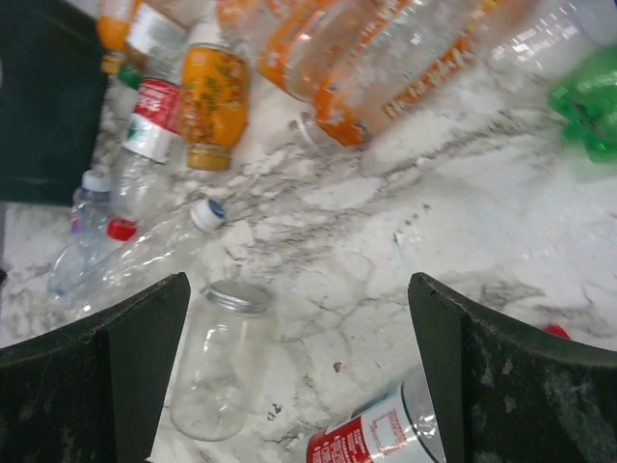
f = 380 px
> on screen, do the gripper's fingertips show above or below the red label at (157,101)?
In the frame, the gripper's fingertips are below the red label at (157,101).
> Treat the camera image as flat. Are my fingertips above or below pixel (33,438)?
The fingertips appear above pixel (33,438) in the camera image.
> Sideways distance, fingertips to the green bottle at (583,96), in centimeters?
15.2 centimeters right.
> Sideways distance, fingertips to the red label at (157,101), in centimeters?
15.4 centimeters left.
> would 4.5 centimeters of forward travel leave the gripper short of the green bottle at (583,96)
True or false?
True
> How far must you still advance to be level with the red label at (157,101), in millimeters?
281 millimeters in the pointing direction.
